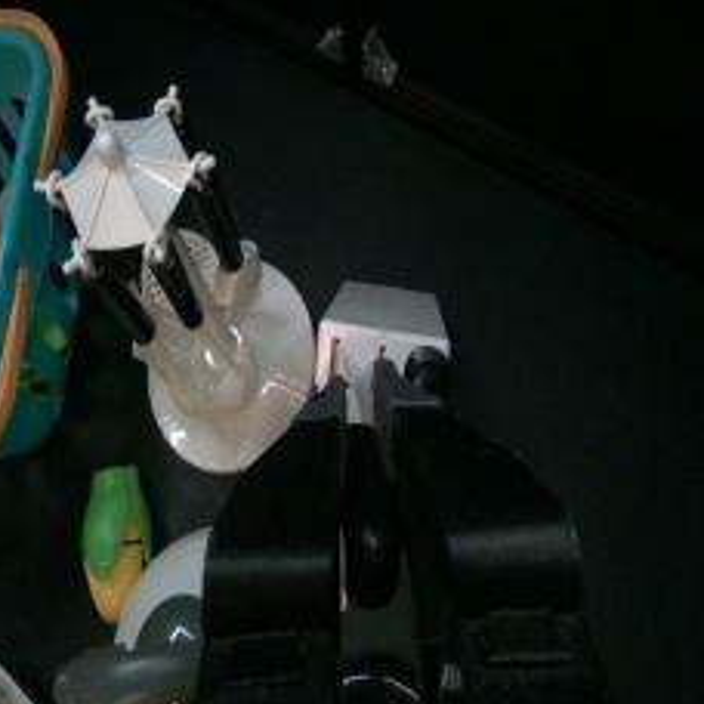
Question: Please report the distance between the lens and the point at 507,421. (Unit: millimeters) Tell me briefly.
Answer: The distance from the camera to the point at 507,421 is 373 millimeters.

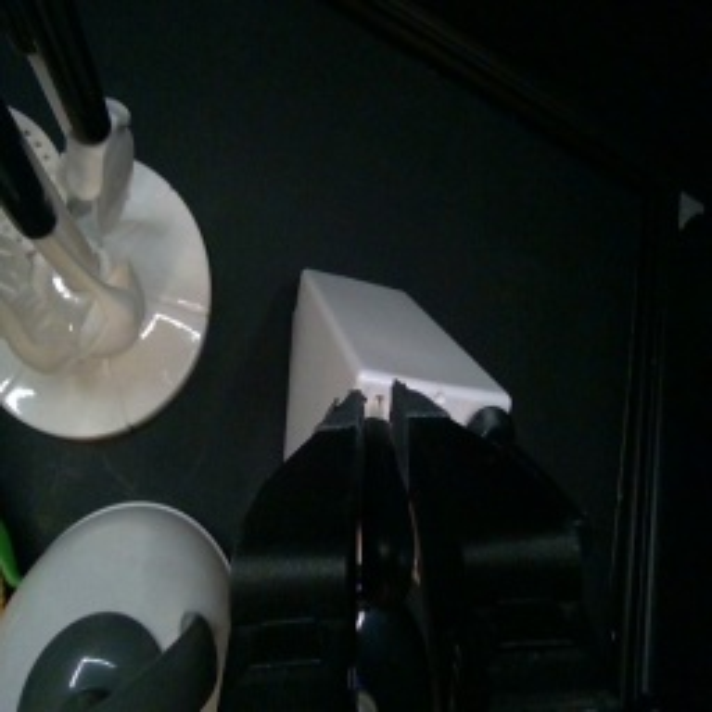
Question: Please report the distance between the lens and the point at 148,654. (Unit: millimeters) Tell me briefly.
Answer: The distance from the camera to the point at 148,654 is 185 millimeters.

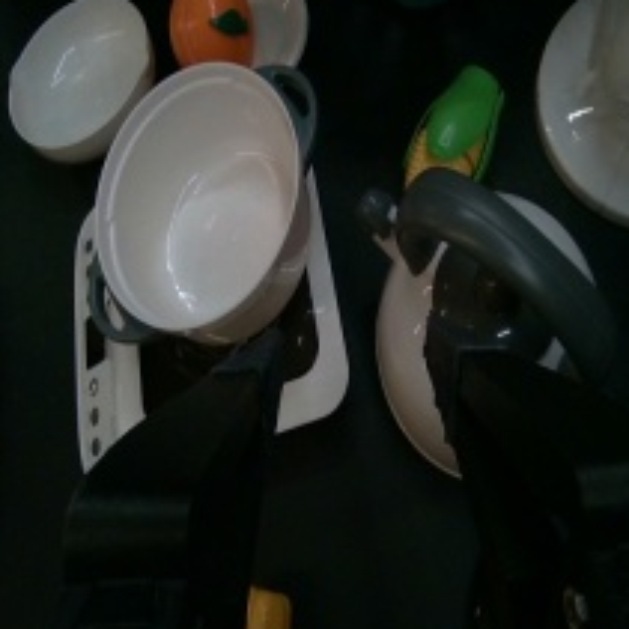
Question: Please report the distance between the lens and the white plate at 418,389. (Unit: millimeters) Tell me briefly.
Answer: The distance from the camera to the white plate at 418,389 is 246 millimeters.

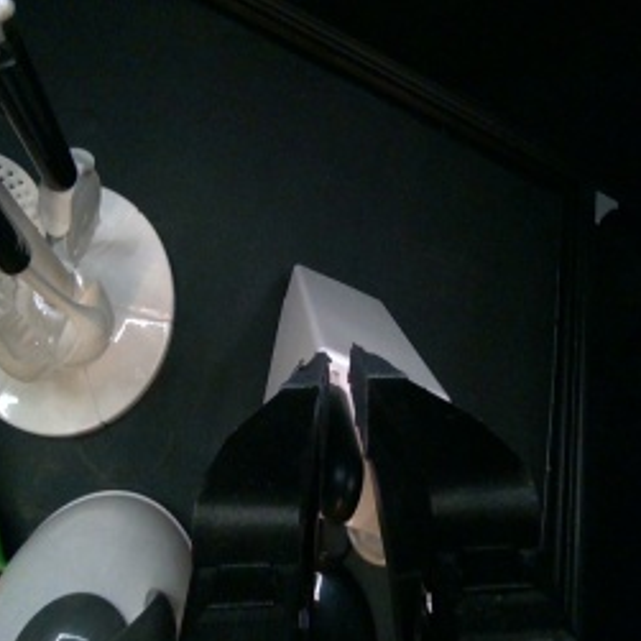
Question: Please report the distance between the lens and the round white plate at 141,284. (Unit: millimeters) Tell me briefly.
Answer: The distance from the camera to the round white plate at 141,284 is 286 millimeters.

